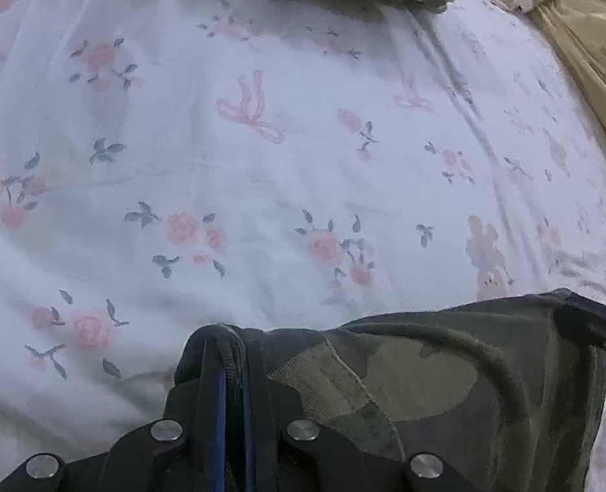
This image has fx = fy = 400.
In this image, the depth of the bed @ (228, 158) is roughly 0.229 metres.
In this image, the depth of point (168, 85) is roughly 0.227 metres.
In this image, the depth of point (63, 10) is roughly 0.209 metres.
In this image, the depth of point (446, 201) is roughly 0.306 metres.
